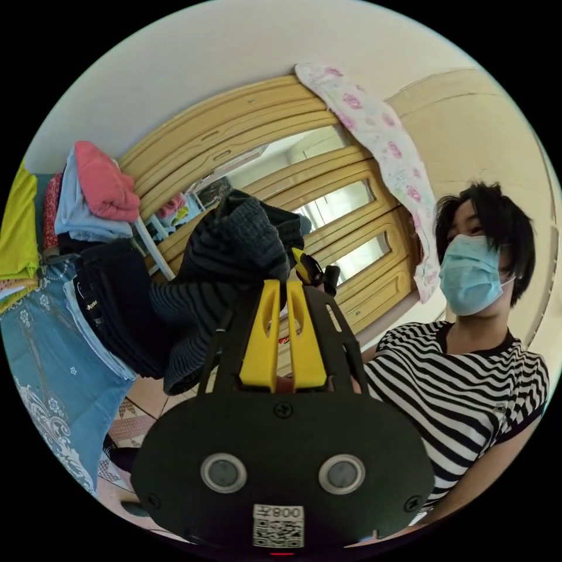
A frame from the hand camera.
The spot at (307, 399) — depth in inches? 2.0
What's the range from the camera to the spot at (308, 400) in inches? 1.9
